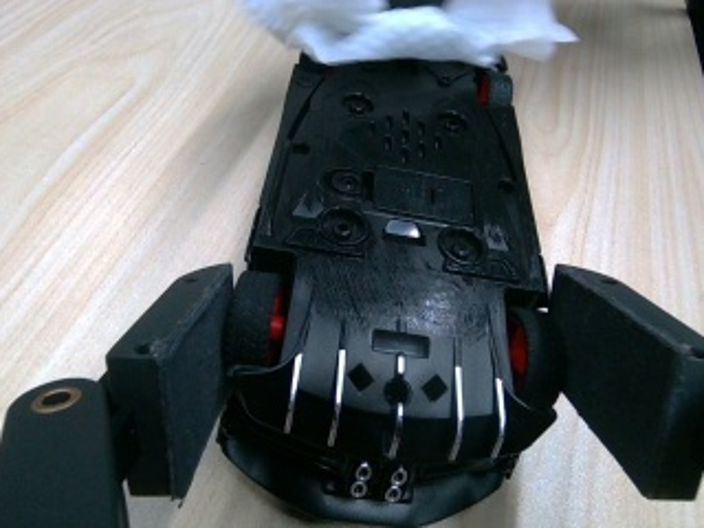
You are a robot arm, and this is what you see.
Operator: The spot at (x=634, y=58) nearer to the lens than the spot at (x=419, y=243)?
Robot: nope
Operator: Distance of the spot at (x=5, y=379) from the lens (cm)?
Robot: 11.5
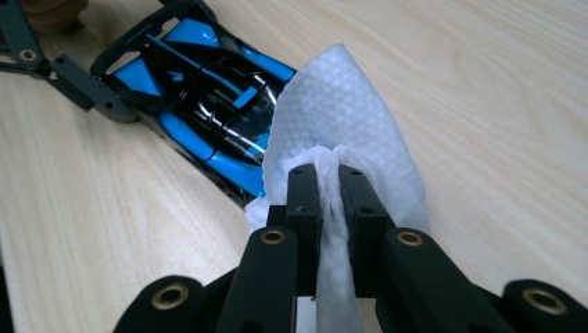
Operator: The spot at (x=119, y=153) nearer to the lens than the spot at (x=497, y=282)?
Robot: nope
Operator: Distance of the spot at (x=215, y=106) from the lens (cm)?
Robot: 13.7
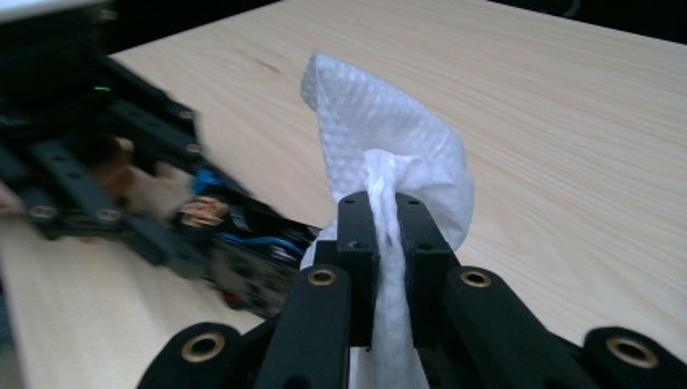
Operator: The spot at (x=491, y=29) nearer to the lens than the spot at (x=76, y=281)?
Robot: nope
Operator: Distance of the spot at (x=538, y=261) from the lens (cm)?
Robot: 19.5
